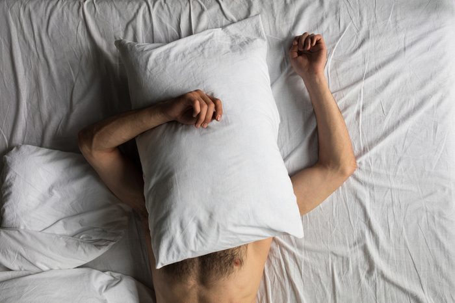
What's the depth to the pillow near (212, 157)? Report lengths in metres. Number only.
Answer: 1.75
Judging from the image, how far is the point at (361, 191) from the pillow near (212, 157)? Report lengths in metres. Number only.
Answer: 0.54
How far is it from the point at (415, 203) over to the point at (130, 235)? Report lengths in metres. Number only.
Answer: 0.90
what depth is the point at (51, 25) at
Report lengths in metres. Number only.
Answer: 2.09
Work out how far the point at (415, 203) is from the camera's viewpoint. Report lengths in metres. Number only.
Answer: 2.00
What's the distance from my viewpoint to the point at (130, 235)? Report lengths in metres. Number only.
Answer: 2.05
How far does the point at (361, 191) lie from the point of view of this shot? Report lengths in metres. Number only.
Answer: 2.01
